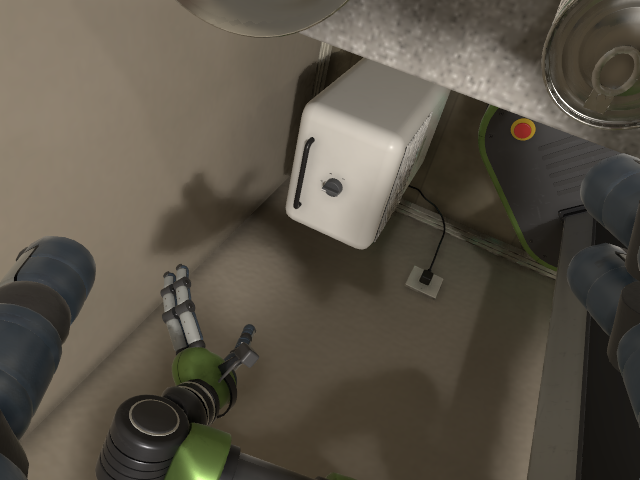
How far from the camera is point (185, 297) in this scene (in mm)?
632

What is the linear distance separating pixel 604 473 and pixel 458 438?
1.468 ft

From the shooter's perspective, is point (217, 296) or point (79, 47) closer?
point (79, 47)

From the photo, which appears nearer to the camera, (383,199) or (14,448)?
(14,448)

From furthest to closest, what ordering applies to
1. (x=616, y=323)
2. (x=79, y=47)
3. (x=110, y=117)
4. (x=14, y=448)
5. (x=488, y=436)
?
(x=488, y=436) > (x=110, y=117) > (x=79, y=47) > (x=616, y=323) > (x=14, y=448)

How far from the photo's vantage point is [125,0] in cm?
65.5

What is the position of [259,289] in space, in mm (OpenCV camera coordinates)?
(-144, 118, 1204)

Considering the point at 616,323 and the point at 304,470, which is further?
the point at 304,470

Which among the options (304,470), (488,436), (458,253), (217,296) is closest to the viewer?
(304,470)

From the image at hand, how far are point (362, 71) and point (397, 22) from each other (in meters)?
0.777

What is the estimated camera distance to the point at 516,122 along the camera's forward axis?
3.390 feet

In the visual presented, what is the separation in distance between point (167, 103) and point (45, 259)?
0.774 m

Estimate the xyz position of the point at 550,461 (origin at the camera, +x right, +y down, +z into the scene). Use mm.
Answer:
(289, 278, 635)

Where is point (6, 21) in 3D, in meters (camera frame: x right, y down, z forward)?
(-0.322, -0.225, 0.520)

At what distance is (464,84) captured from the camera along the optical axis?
0.390m

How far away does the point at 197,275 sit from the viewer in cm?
120.0

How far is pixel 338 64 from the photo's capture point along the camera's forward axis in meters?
1.407

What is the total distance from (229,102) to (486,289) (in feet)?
2.681

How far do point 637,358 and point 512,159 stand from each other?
1.066m

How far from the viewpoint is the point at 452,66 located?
38.6cm

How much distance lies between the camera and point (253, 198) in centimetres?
136.3

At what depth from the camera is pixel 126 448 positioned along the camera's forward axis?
460 mm

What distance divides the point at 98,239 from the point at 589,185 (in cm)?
81.8
